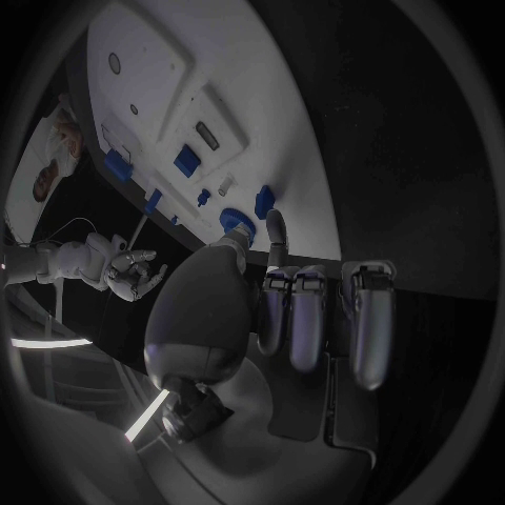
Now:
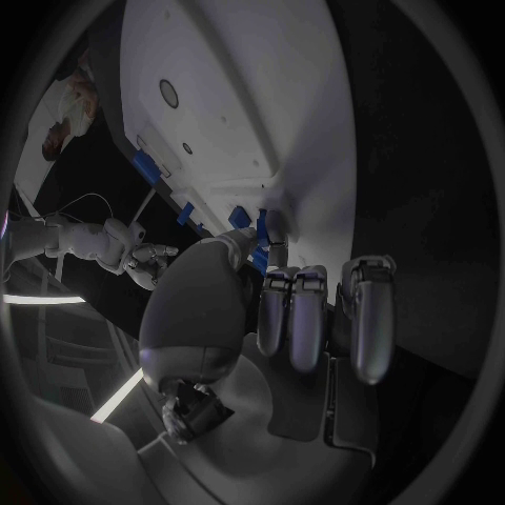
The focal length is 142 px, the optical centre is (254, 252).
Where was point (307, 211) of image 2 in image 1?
[237, 93]
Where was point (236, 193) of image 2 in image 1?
[176, 130]
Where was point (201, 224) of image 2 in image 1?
[175, 218]
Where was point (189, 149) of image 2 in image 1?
[135, 109]
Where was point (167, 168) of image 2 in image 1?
[127, 148]
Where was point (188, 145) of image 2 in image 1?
[134, 105]
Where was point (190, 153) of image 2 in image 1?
[137, 112]
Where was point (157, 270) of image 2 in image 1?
[138, 280]
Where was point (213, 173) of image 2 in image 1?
[154, 120]
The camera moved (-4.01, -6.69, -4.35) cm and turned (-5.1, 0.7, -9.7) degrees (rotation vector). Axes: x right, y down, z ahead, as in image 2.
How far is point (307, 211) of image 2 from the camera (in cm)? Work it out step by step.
In image 1: (237, 93)
Lens distortion: too large to triangulate
Estimated depth ≈ 10.8 cm
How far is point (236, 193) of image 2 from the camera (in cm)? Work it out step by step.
In image 1: (176, 130)
Lens distortion: too large to triangulate
Estimated depth ≈ 14.0 cm
